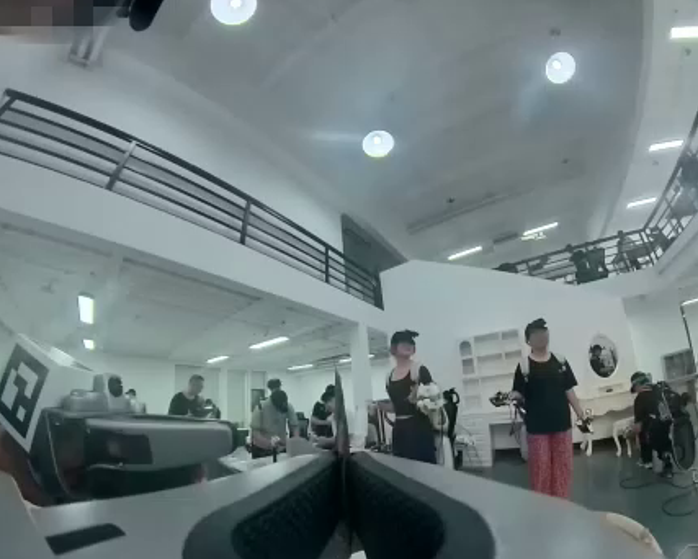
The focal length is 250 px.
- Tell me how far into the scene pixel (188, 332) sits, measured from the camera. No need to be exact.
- Roughly 4.56 meters from the viewpoint.
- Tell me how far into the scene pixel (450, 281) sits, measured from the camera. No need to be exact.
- Roughly 4.89 meters from the viewpoint.
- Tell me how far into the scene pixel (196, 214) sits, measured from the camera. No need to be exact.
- Roughly 2.96 meters from the viewpoint.
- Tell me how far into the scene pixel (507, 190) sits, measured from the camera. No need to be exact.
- Roughly 6.83 meters from the viewpoint.
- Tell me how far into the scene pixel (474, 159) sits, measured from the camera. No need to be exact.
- Roughly 6.00 meters from the viewpoint.
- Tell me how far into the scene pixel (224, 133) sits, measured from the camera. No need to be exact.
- Roughly 3.85 meters from the viewpoint.
